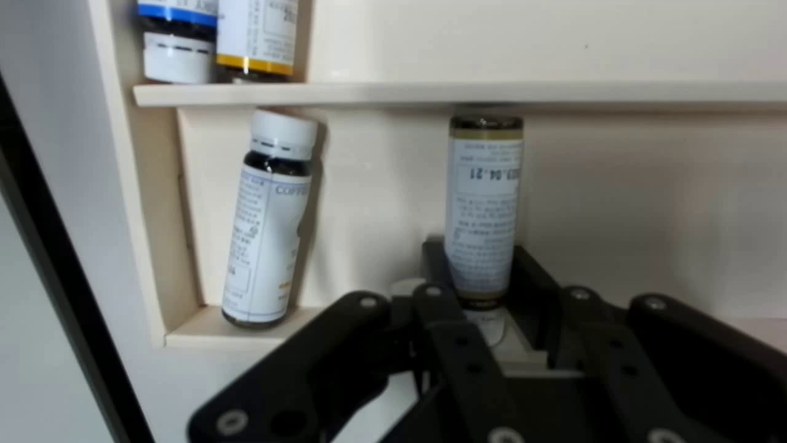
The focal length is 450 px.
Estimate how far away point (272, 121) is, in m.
0.150
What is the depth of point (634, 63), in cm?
15.6
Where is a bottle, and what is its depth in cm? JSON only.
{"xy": [274, 171], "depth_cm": 15.1}
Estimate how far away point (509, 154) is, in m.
0.140
